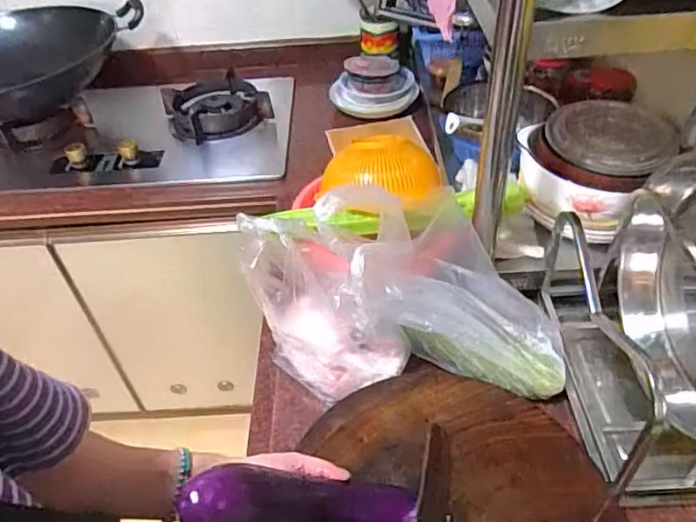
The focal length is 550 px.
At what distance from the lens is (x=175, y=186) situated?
104.0 cm

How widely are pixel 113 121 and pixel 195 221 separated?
469 millimetres

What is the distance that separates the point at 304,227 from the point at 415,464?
282 mm

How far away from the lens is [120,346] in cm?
132.9

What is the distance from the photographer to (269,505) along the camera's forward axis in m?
0.44

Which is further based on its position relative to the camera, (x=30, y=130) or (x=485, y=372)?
(x=30, y=130)

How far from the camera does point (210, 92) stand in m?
1.21

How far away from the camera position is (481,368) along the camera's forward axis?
674 millimetres

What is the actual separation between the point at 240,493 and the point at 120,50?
48.49 inches

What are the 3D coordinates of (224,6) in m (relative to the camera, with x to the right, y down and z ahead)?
(-0.290, -0.600, 1.299)

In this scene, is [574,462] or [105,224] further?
[105,224]

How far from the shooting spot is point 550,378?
663 millimetres

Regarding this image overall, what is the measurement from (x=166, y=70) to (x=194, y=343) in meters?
0.69

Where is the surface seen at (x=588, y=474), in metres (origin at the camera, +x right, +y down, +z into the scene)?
(0.253, 0.224, 0.579)

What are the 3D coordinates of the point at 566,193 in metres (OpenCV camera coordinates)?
(0.282, -0.087, 0.711)

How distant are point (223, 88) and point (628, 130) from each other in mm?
832

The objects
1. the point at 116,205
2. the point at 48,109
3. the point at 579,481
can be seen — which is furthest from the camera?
the point at 48,109

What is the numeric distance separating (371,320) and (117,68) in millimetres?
1078

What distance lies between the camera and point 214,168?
1135 millimetres

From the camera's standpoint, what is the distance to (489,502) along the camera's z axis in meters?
0.56

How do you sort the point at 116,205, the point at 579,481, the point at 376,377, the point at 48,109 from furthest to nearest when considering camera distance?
the point at 48,109 > the point at 116,205 > the point at 376,377 > the point at 579,481

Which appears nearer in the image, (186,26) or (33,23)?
(33,23)

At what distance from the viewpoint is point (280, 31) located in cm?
133.9
